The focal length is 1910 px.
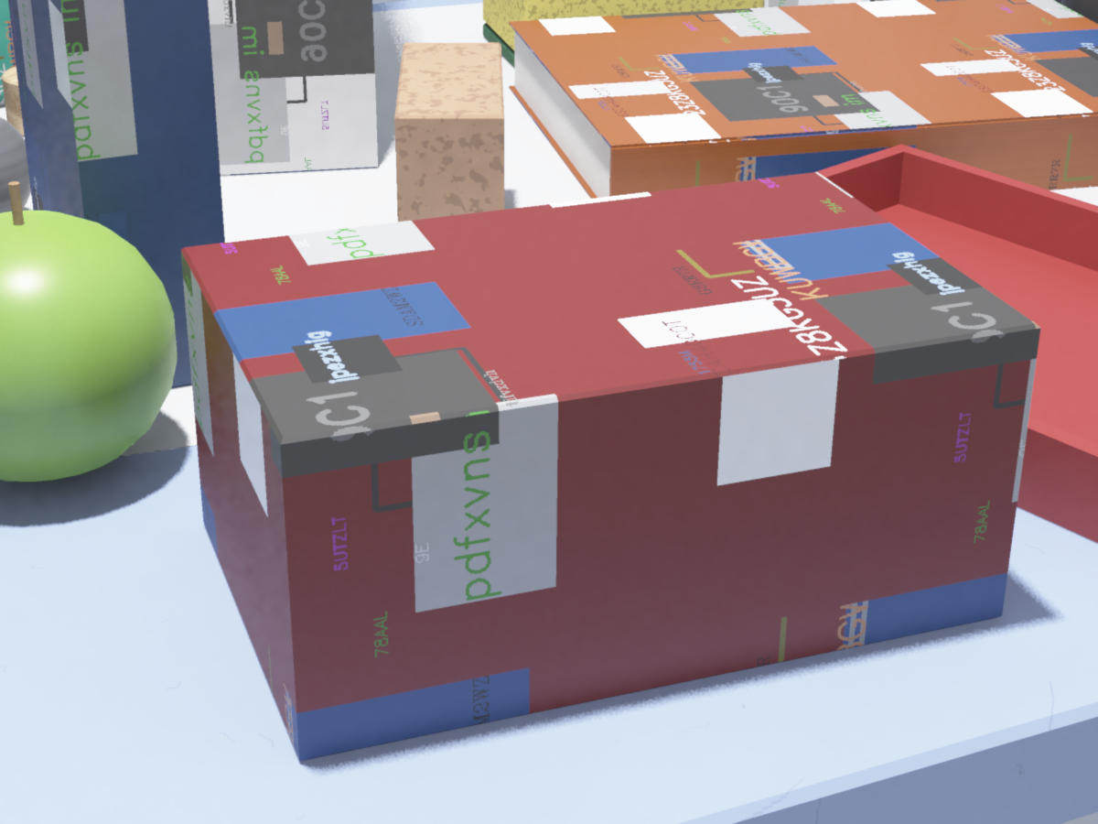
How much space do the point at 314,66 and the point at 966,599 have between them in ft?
1.116

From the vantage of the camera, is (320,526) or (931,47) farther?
(931,47)

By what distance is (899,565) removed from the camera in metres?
0.404

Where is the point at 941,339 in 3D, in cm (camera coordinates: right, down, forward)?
(7.8, -1.5, 38.3)

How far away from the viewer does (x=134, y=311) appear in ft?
1.480

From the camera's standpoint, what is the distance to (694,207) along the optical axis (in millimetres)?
448

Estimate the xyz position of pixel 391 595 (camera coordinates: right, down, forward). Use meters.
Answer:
(-0.030, 0.035, 0.363)

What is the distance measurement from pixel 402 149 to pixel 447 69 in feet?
0.165

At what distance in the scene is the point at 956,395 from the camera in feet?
1.278

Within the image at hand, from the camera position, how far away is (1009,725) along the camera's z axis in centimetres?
38.6

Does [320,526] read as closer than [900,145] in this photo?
Yes

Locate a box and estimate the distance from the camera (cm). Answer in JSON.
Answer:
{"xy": [449, 130], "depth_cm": 55.9}

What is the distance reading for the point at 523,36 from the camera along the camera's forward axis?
73.9 centimetres

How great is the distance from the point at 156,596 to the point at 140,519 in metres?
0.036

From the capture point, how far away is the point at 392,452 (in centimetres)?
35.0

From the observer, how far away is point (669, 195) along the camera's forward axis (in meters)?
0.455

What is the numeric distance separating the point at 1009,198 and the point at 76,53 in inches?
11.74

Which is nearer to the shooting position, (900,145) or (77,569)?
(77,569)
